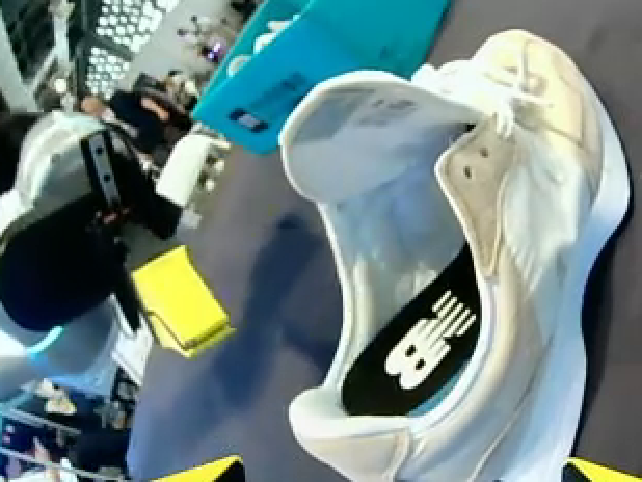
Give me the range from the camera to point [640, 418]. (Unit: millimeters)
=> 141 mm
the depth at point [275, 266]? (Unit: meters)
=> 0.498 m
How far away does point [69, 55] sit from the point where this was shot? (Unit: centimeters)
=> 636.2 cm
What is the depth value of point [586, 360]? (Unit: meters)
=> 0.176 m
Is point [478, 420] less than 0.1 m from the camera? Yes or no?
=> No
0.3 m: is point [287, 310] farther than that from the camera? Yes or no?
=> Yes
